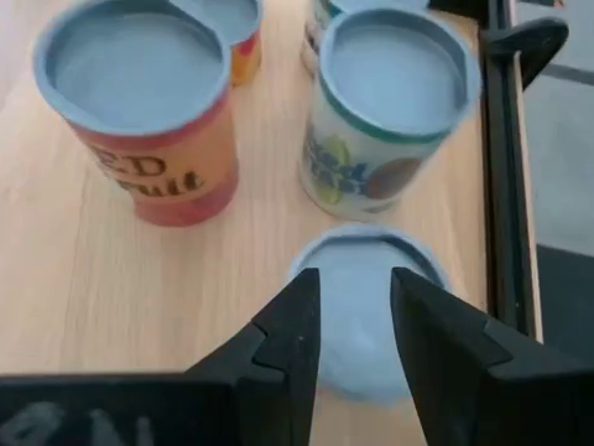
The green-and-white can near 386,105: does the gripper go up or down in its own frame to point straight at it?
up

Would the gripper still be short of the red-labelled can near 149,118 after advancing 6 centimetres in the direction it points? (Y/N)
N

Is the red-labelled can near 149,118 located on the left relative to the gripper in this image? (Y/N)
Y

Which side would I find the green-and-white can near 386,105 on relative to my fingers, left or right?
right

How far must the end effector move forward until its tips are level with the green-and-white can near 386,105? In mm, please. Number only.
61

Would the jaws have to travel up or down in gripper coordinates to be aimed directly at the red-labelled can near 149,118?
up

